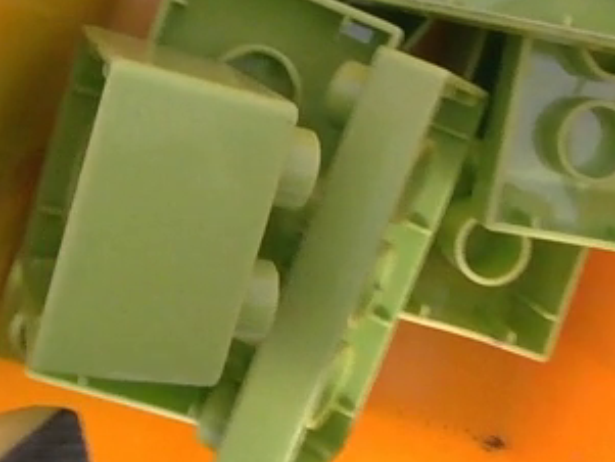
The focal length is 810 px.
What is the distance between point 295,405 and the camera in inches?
4.72

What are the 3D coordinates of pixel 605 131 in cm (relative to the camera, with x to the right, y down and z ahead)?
(5.5, -1.8, 14.2)

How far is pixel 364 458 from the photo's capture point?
177 millimetres

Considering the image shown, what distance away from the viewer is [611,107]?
0.14m

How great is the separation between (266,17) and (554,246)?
0.07 meters

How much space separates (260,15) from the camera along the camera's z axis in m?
0.13

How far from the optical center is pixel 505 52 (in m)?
0.14

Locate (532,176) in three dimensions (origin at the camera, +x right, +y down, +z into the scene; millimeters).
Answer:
(41, -10, 143)

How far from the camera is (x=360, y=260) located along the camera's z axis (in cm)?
11.7

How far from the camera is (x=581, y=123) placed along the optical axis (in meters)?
0.14

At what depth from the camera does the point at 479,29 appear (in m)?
0.14

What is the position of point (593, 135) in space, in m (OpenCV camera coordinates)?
(0.053, -0.017, 0.143)

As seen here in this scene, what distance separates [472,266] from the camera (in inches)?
6.17
